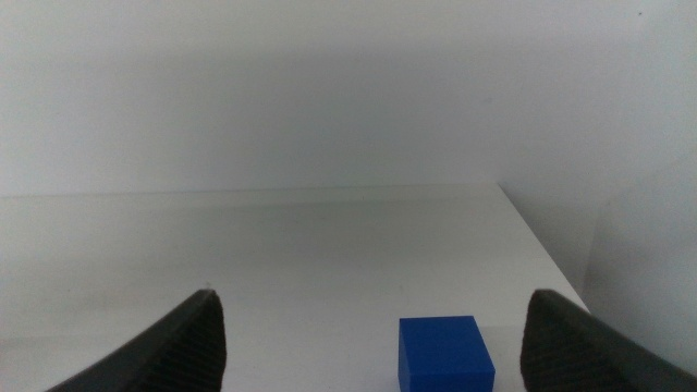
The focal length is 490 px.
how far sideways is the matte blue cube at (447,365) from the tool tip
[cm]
5.4 right
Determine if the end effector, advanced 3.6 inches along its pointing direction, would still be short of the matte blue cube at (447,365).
Yes
